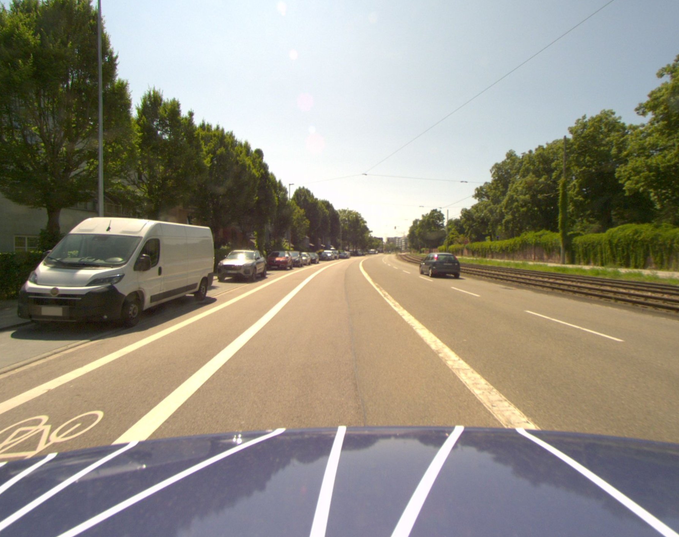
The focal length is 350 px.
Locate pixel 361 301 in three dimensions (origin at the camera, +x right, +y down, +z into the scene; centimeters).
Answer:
(62, 94, 1020)

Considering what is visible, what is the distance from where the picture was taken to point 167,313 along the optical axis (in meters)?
9.88

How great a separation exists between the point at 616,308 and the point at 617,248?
2197cm

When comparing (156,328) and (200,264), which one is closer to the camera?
(156,328)

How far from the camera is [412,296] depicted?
35.5 feet

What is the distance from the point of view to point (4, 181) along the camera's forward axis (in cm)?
1150

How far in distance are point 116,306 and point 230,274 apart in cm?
1030

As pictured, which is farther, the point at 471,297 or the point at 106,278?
the point at 471,297

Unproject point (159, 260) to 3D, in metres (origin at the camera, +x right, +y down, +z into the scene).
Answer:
(-4.54, -0.21, 8.75)

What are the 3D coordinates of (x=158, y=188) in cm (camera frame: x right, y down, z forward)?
(-832, -367, 1583)

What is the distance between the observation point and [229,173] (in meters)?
25.3

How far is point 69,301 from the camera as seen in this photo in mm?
6706

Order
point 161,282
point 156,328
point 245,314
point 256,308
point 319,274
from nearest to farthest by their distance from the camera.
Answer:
1. point 156,328
2. point 161,282
3. point 245,314
4. point 256,308
5. point 319,274

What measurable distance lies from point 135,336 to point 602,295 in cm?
1360

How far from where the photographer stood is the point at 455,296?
35.9 ft

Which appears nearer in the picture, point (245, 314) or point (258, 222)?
point (245, 314)

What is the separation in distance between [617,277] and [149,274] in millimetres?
20711

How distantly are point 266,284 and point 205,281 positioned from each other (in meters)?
5.62

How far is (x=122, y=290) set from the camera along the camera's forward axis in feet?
23.9

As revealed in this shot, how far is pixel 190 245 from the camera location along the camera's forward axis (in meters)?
10.5

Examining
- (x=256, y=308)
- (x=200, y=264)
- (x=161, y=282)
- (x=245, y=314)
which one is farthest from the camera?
(x=200, y=264)

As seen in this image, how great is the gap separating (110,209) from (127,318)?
19249 mm

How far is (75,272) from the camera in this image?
7302 millimetres
